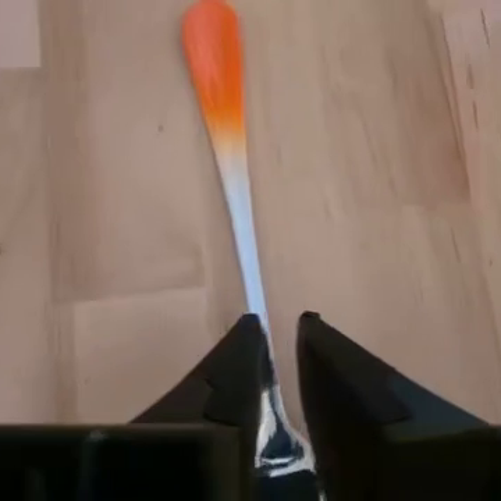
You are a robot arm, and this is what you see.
What left-right and up-down translation of the end effector aligns it with the orange-handled fork seen at <233, 166>, leaving depth alone in millimeters?
Move 13mm left and 30mm up to align with the orange-handled fork seen at <233, 166>.
Estimate how much forward motion is left before the fingertips draw even with the orange-handled fork seen at <233, 166>. Measure in millimeters.
51mm along the approach axis.
